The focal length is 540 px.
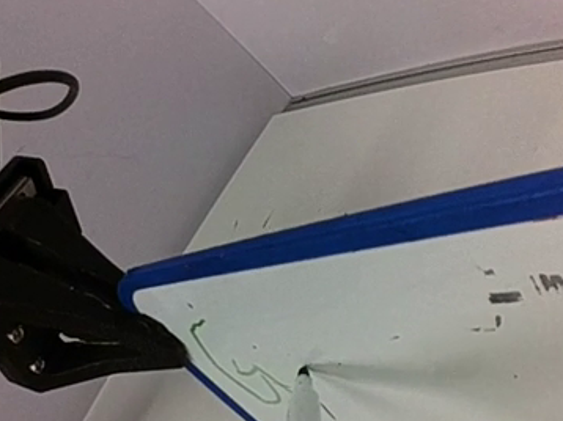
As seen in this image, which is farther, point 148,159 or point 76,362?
point 148,159

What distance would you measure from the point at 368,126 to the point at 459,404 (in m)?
0.494

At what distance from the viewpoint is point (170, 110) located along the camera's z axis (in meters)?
0.740

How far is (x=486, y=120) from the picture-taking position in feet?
1.497

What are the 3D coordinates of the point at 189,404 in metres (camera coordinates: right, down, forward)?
(-0.090, 0.186, 0.494)

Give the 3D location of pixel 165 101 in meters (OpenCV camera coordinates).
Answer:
(-0.161, -0.153, 0.737)

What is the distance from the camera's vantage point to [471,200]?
0.080 m

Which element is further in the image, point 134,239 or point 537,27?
point 134,239

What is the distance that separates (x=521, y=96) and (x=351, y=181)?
189 mm

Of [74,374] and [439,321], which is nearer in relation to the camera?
[439,321]

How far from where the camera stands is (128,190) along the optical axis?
2.307ft

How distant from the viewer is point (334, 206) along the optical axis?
54.0 centimetres

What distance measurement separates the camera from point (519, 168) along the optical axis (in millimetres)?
390

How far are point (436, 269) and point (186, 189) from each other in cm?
67.8

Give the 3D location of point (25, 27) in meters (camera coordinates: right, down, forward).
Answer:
(-0.329, -0.241, 0.624)

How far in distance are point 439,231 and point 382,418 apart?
84 millimetres

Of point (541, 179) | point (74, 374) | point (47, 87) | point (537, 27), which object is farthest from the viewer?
point (47, 87)

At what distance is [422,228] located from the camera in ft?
0.291

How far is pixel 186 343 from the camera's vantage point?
178mm

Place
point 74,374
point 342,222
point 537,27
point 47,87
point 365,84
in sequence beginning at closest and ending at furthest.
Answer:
point 342,222 < point 74,374 < point 537,27 < point 47,87 < point 365,84

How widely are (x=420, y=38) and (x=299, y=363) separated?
537 millimetres

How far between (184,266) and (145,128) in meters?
0.614

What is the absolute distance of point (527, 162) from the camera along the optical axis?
38.8cm
